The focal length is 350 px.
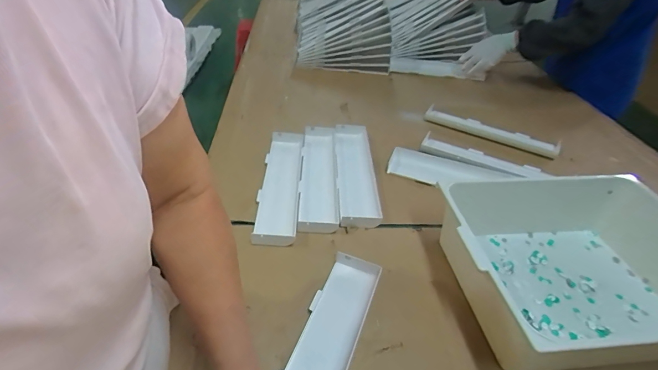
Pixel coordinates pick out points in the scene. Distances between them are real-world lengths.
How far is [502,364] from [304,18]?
1.482 m

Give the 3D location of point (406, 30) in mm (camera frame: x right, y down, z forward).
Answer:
(294, -593, 1362)

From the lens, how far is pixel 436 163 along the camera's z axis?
2.656 feet

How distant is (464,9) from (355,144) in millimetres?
771

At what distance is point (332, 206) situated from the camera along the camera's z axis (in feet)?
2.211

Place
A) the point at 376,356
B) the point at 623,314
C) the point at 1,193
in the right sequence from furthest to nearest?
the point at 623,314
the point at 376,356
the point at 1,193

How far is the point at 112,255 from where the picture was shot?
198mm

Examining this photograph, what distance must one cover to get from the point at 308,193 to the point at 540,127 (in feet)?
2.536

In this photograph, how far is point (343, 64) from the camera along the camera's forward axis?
1.198m

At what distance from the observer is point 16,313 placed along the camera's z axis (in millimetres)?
155

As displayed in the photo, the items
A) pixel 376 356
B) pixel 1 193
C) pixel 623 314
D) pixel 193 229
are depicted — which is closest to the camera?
pixel 1 193

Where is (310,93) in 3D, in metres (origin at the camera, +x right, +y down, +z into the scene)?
(-0.058, -0.277, 1.074)

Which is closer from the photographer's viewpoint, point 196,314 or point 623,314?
point 196,314

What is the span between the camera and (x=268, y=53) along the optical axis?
1.273m

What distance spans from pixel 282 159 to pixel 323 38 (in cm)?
59.6

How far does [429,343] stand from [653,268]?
0.425m

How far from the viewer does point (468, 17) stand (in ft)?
4.098

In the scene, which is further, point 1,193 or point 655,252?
point 655,252

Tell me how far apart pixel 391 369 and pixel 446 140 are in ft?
1.970

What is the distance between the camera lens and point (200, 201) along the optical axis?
34.5 centimetres

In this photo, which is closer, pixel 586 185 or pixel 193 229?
pixel 193 229

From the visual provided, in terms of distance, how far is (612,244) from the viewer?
0.653 metres

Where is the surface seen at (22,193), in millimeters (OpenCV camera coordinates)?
(-134, 3, 150)
